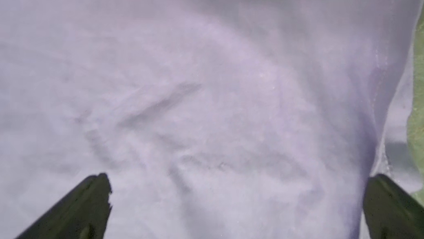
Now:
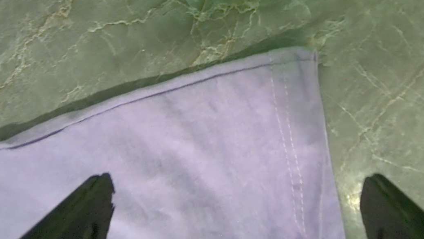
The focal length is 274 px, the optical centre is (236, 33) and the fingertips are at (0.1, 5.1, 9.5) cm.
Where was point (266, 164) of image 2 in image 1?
[359, 8]
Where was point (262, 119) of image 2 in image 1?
out of view
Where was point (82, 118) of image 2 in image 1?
out of view
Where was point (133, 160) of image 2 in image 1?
out of view
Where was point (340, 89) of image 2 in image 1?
out of view
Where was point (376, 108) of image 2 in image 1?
out of view
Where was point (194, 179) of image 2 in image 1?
[295, 9]
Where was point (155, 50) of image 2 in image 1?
out of view
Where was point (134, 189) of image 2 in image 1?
[243, 7]
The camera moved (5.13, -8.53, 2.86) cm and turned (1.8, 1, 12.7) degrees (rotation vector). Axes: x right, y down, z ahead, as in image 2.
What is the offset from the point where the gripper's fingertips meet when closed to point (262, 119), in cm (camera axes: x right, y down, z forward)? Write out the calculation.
Same point in image 1: out of view, so can't triangulate
Depth ≈ 13.8 cm
Right of the camera ≈ 1.3 cm
Down from the camera ≈ 4.0 cm
Offset = (right, down, depth) − fingertips = (1.3, 4.0, 13.8) − (0.1, 5.1, 9.5) = (1.2, -1.1, 4.3) cm
Would closing now pinch that exact spot? no
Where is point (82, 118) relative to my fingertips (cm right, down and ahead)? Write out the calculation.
Same point in image 1: out of view, so can't triangulate
Depth ≈ 14.6 cm
Right of the camera ≈ -8.2 cm
Down from the camera ≈ 4.2 cm
Offset = (right, down, depth) − fingertips = (-8.2, 4.2, 14.6) − (0.1, 5.1, 9.5) = (-8.3, -0.9, 5.1) cm
Would closing now pinch that exact spot? no
